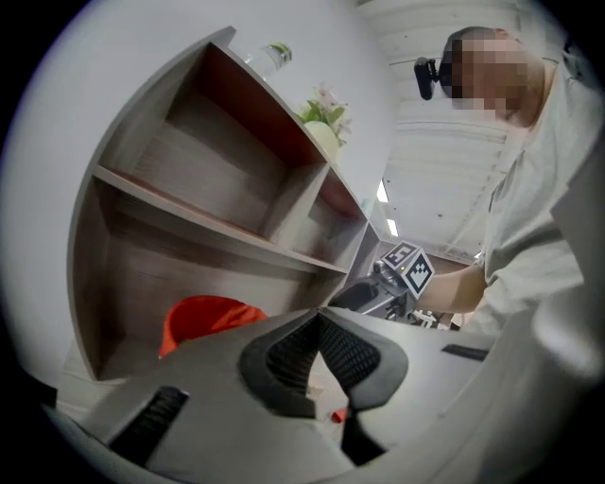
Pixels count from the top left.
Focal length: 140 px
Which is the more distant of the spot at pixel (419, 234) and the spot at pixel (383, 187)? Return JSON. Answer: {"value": "spot at pixel (419, 234)"}
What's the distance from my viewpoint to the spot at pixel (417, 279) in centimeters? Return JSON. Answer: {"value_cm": 19.8}
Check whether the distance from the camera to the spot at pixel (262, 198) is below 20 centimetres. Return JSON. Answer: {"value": false}
